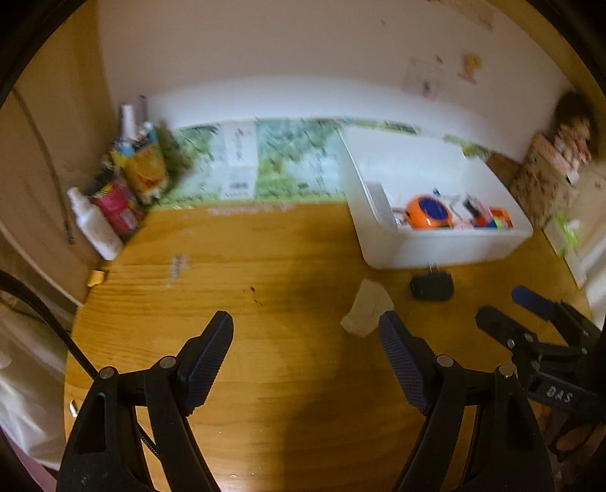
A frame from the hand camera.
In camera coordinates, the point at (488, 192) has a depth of 34.2 centimetres.
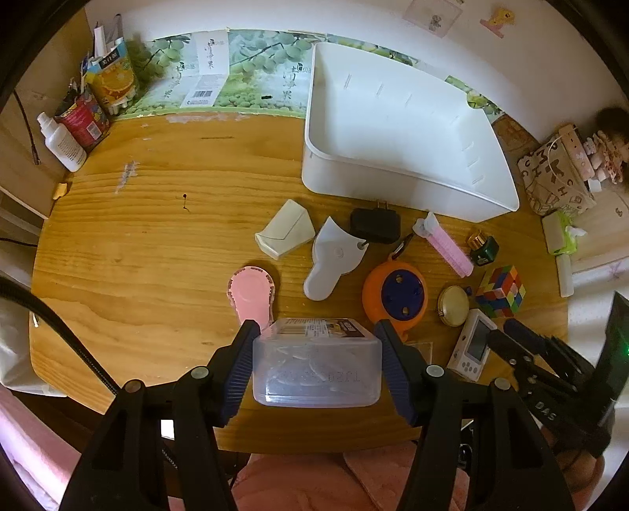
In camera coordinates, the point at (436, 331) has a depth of 27.4 centimetres.
